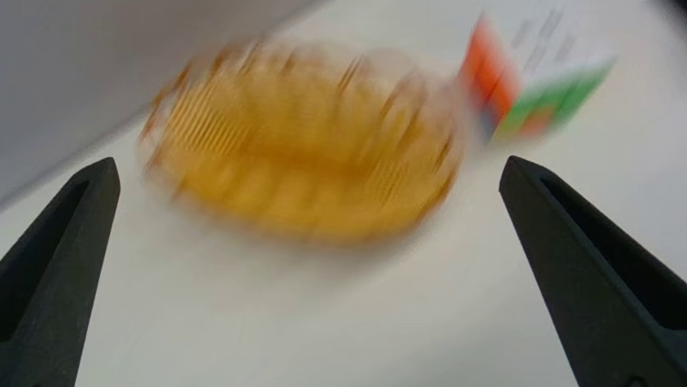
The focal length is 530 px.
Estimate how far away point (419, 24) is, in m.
0.38
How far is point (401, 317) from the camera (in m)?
0.32
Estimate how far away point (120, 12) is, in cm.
30.6
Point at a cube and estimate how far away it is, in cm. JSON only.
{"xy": [539, 61], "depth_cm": 29.8}
